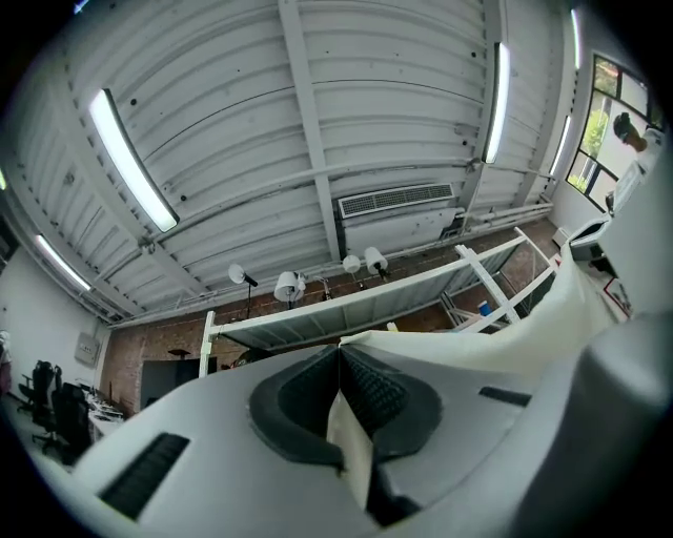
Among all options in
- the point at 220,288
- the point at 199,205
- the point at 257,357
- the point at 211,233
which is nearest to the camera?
the point at 257,357

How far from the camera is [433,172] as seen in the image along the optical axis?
1454 millimetres

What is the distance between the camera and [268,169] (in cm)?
113.2

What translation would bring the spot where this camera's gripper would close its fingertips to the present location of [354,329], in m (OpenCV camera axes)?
(0.158, 0.499, 1.273)

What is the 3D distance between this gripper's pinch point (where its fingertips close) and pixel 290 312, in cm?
86.8

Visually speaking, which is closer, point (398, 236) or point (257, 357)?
point (257, 357)

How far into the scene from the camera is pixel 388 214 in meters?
1.470

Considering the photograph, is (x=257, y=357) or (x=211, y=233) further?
(x=211, y=233)

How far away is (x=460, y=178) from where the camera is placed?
1.544 meters

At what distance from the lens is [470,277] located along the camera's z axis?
131.2cm

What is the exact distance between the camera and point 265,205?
1.374 meters

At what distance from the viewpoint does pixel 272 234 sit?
5.378 feet

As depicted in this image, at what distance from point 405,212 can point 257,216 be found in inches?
58.44

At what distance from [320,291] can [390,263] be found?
91.0 cm

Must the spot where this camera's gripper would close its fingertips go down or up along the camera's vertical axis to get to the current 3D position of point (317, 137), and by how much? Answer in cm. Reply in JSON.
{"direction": "up", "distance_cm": 96.8}

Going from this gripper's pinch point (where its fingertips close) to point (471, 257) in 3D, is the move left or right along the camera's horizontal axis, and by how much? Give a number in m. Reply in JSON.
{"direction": "right", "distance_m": 0.983}

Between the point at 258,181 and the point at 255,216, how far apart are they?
14.55 inches

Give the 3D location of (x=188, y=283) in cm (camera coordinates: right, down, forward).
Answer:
(-194.4, 19.1, 164.1)

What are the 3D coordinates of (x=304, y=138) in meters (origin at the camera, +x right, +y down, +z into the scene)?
(-0.249, -1.015, 1.015)

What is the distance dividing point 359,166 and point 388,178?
0.344 m

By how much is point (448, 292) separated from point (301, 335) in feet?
4.867

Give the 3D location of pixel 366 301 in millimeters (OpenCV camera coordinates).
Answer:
(196, 212, 1017)

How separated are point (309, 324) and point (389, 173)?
1.560 m

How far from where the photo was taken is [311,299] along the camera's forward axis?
5.650ft

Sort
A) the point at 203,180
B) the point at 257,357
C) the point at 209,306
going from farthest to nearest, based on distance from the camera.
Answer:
the point at 209,306 → the point at 203,180 → the point at 257,357

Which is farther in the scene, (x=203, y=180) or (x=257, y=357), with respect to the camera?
(x=203, y=180)

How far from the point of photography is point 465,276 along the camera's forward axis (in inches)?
48.73
